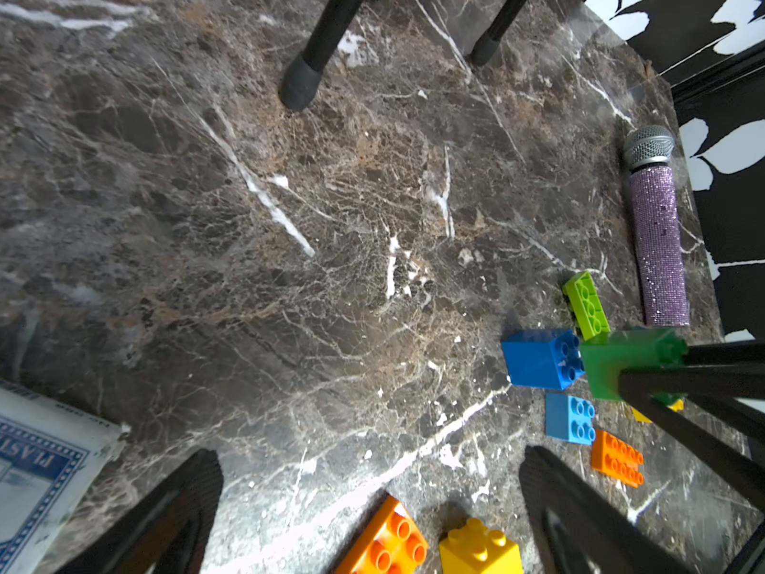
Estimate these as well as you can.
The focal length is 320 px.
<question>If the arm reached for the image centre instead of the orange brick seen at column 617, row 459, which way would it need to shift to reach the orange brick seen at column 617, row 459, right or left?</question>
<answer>Right</answer>
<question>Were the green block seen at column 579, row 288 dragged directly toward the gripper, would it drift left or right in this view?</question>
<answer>Left</answer>
